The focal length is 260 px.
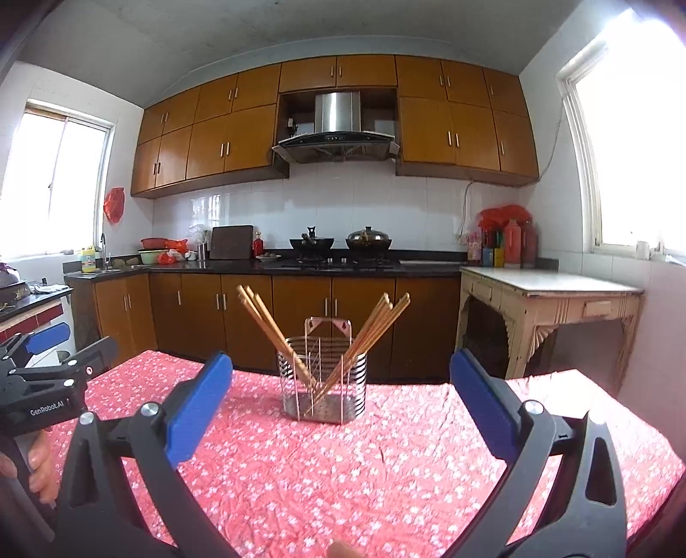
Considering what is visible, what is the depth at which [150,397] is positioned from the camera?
0.398 meters

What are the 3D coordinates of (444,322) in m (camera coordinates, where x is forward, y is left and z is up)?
(1.521, -0.628, -0.263)

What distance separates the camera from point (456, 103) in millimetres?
1490

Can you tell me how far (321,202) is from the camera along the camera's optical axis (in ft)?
6.829

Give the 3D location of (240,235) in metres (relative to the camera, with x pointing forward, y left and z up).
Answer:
(2.120, 0.867, 0.378)

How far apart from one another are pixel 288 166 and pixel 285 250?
71.5 cm

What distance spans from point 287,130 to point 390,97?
887mm

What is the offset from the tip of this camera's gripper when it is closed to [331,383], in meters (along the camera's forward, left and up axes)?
(0.289, 0.019, -0.138)

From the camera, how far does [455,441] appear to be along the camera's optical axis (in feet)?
1.109

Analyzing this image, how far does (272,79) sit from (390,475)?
7.793ft

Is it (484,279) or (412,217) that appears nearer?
(484,279)

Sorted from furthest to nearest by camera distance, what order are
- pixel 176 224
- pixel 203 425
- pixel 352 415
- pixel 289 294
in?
pixel 176 224 > pixel 289 294 > pixel 352 415 > pixel 203 425

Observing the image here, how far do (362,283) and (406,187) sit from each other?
962 millimetres

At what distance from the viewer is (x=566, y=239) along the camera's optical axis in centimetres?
125.7

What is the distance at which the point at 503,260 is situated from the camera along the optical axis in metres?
1.687

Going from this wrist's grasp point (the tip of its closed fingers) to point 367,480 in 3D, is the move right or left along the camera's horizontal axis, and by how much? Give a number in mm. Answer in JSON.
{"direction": "right", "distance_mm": 33}

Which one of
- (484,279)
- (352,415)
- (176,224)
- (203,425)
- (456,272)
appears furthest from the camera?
(176,224)

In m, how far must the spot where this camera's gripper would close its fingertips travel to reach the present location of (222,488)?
0.300

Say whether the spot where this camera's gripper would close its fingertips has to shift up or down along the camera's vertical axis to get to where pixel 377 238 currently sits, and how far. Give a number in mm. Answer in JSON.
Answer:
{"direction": "up", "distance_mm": 308}

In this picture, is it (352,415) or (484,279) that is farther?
(484,279)

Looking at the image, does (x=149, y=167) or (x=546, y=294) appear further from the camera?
(x=149, y=167)

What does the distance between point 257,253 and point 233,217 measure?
45.0 centimetres

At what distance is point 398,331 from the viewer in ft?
5.140

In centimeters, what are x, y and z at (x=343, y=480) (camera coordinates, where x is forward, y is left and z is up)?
(27.6, -0.2, -26.7)

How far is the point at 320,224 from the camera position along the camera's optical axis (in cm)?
210.3

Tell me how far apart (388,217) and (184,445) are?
2093 millimetres

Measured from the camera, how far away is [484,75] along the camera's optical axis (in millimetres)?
1408
